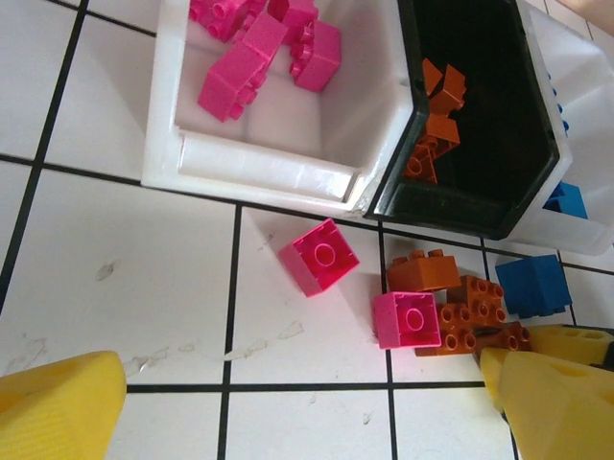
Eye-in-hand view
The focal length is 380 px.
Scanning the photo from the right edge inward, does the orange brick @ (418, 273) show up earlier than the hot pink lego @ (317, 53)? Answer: yes
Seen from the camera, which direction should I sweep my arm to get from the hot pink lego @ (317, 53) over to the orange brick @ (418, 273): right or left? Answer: right
